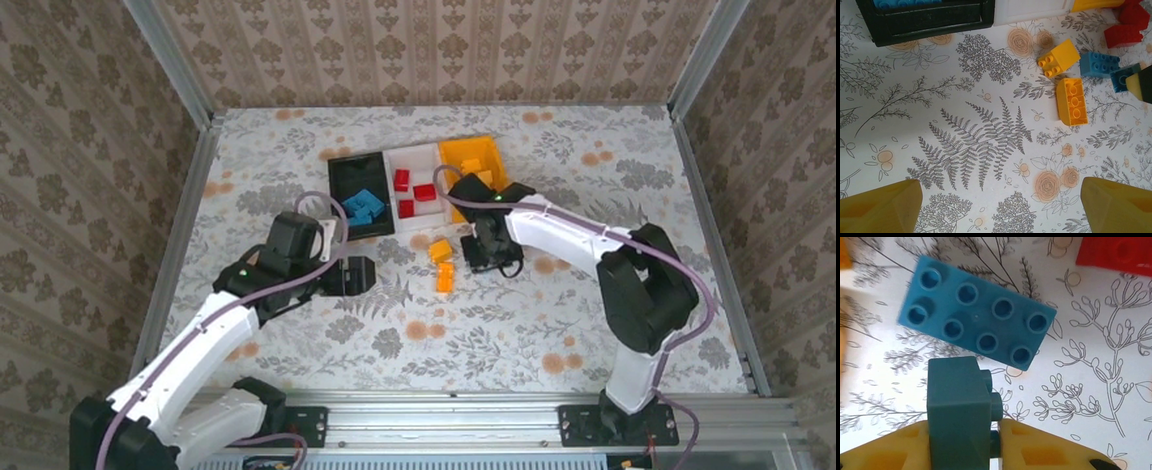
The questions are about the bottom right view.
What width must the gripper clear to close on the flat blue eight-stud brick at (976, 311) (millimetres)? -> Somewhere near 31 mm.
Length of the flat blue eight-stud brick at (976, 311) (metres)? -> Around 0.062 m, longest side.
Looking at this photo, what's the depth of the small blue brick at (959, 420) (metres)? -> About 0.074 m from the camera.
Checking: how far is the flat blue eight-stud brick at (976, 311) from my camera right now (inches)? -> I'd estimate 4.3 in.
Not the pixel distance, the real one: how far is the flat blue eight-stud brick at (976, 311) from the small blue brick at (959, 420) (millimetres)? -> The distance is about 50 mm.
